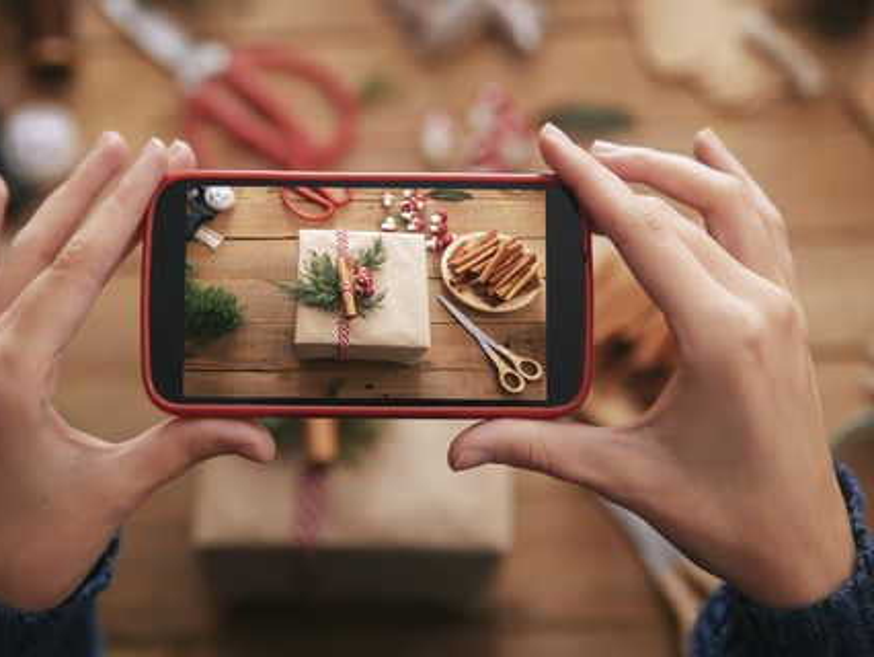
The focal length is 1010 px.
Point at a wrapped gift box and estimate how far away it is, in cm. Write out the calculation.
Position in the image: (360, 524)
Edges: (191, 532), (511, 516)
Apparent size = √((511 − 191)² + (532 − 516)²) = 320 px
Real size ≈ 15.1 cm
Depth = focal length × real size / apparent size = 1010 × 15.1 / 320 = 47.7 cm
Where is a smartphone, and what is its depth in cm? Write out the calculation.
Position in the image: (364, 294)
Edges: (142, 294), (589, 298)
Apparent size = √((589 − 142)² + (298 − 294)²) = 447 px
Real size ≈ 15.2 cm
Depth = focal length × real size / apparent size = 1010 × 15.2 / 447 = 34.3 cm
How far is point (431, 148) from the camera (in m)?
0.601
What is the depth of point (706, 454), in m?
0.328
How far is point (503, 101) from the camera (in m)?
0.615
